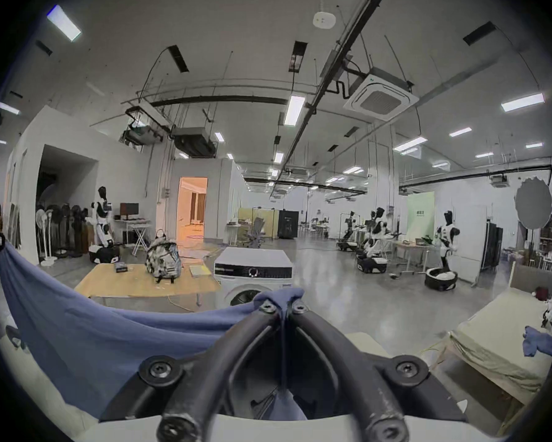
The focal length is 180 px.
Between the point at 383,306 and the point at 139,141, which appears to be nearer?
the point at 383,306

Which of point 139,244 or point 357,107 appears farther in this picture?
point 139,244

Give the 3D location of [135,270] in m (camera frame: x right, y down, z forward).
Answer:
(-1.086, 0.373, 1.043)

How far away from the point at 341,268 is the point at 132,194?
6693 mm

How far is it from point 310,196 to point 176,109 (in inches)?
259.39

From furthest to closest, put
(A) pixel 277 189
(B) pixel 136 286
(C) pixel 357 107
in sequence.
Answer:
(A) pixel 277 189 → (C) pixel 357 107 → (B) pixel 136 286

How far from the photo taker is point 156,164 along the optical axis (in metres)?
4.970

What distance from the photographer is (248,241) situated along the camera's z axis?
21.310 ft

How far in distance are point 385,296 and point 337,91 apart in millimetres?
3868

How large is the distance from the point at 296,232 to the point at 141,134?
23.404 feet

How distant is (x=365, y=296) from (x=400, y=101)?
3.357 m

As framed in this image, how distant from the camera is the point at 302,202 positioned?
25.958ft

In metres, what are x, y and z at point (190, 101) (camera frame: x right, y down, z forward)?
(-1.982, -2.729, 3.140)

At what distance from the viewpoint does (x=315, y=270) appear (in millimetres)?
3957

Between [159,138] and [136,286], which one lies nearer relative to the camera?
[136,286]

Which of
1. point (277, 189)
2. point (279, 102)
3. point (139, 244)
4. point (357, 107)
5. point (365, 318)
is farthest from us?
point (277, 189)

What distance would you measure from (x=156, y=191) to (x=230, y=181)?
2.699m

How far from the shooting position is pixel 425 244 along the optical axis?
3202 mm

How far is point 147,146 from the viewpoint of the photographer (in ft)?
15.880

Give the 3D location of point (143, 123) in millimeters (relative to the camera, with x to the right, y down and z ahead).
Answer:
(-3897, -2803, 3644)

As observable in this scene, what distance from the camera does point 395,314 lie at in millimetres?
1835

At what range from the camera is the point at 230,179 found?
6.138m

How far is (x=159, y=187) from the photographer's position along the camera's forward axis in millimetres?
5126
